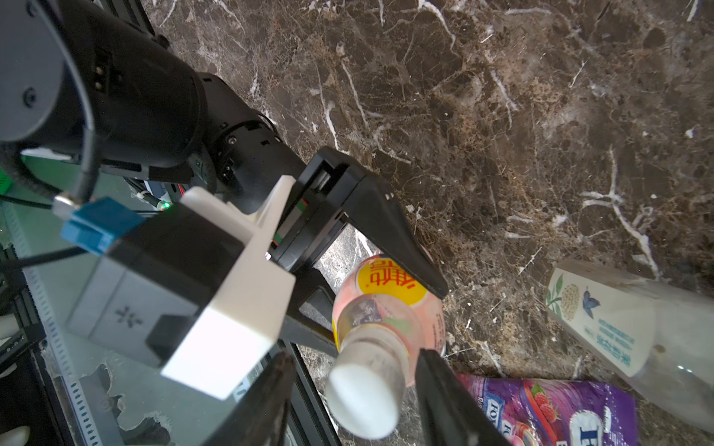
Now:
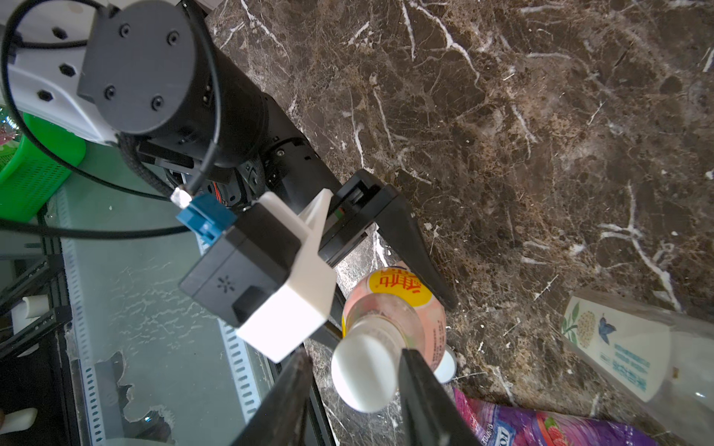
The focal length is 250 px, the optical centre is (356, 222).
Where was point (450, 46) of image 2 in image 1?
[421, 5]
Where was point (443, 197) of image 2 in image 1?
[424, 176]
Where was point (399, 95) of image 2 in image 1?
[370, 66]
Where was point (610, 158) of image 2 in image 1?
[592, 122]
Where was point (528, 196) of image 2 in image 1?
[510, 169]
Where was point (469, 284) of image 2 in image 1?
[455, 263]
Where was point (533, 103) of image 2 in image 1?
[512, 67]
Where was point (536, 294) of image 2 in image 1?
[520, 268]
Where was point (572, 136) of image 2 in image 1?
[553, 101]
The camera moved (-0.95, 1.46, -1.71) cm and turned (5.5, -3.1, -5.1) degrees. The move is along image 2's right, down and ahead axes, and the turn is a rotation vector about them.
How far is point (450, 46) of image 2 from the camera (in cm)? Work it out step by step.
Match in image 1: (421, 5)
Lens distortion: small, but non-square pixels can throw off triangulation
Estimated depth ≈ 31.4 cm
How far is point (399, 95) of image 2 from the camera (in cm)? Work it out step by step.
Match in image 1: (370, 66)
Lens distortion: small, but non-square pixels can throw off triangulation
Estimated depth ≈ 33.1 cm
